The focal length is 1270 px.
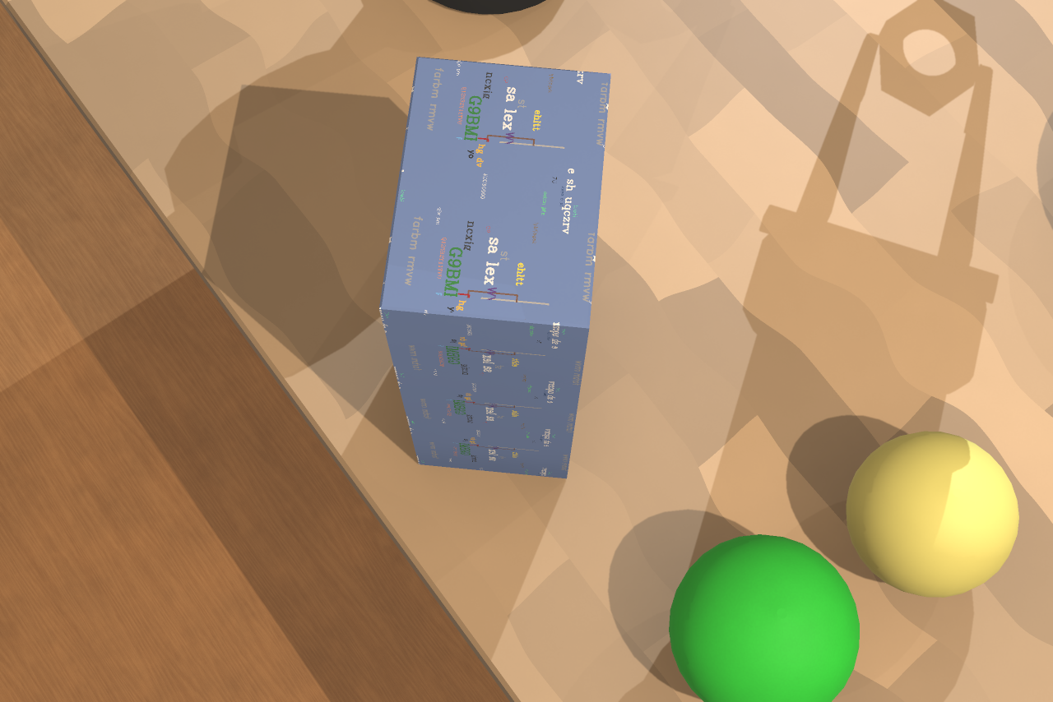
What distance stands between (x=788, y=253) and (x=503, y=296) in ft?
0.792

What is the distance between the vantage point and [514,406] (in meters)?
0.467

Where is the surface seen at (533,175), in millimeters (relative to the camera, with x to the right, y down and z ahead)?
(2, -56, 407)

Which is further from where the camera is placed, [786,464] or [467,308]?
[786,464]

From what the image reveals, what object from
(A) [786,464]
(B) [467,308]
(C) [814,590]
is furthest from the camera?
(A) [786,464]

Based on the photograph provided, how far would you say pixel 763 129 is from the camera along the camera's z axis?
0.617 meters

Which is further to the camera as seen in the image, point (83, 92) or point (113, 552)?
point (113, 552)

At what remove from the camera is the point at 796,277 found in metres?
0.589

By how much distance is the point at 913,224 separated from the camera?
60.0 centimetres

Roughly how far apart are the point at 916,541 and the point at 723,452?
10.0cm

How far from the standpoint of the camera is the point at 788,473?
556 mm

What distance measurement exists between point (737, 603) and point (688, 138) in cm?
24.5

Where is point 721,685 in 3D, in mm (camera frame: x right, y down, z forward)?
(72, 124, 470)

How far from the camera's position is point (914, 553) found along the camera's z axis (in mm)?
489

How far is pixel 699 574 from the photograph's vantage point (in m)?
0.485

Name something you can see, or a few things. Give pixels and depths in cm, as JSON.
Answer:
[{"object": "ball", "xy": [764, 624], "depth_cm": 46.1}]

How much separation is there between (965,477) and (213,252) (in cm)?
34.3

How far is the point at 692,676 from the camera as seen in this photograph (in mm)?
481
